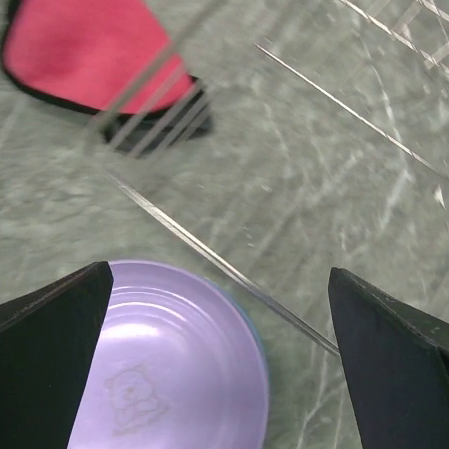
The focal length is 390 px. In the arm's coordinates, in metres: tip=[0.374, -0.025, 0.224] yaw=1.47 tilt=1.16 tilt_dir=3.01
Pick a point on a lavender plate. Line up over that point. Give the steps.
Lavender plate: pixel (177, 394)
Spot straight below the gripper: (213, 307)
Gap right in the picture ≈ -0.025 m
Gap up in the picture ≈ -0.065 m
Picture right, in the arm's axes = (cos(yaw), sin(yaw)) = (cos(1.47), sin(1.47)) = (0.101, 0.995)
Picture up, in the arm's axes = (-sin(yaw), cos(yaw)) = (-0.995, 0.101)
Move = gap right × picture right + gap up × picture up = -0.025 × (0.101, 0.995) + (-0.065) × (-0.995, 0.101) = (0.062, -0.031) m
New position = tip + move = (0.374, -0.025) + (0.062, -0.031) = (0.436, -0.056) m
Length of the move = √(0.062² + (-0.031)²) = 0.069 m
Lined up already (within 0.02 m)? 0.069 ≥ 0.02, so no
